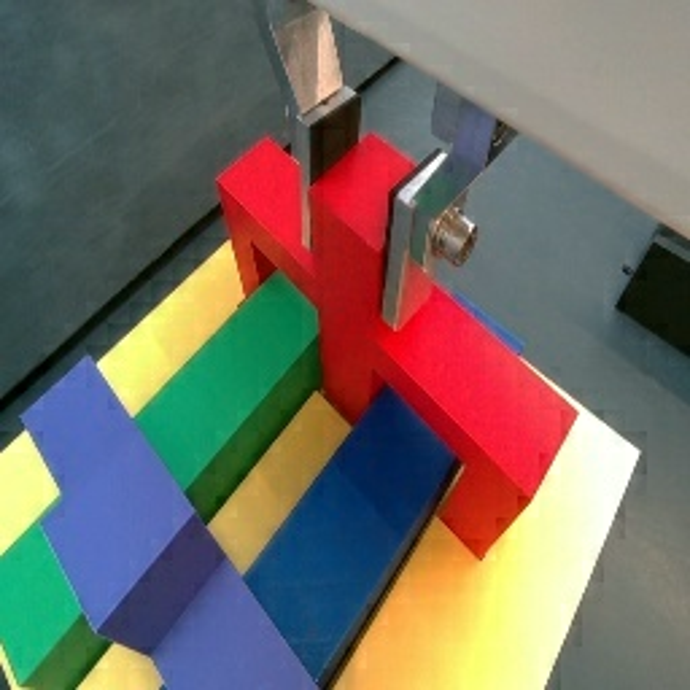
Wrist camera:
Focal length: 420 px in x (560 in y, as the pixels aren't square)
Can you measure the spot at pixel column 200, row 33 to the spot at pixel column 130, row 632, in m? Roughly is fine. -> ~0.33 m
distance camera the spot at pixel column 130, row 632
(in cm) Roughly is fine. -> ~11 cm
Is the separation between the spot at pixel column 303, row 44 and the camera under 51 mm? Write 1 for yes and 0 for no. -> 0
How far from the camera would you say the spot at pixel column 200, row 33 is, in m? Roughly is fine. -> ~0.33 m
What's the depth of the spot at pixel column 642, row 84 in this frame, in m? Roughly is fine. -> ~0.05 m
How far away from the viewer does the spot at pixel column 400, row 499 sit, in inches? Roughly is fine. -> ~6 in
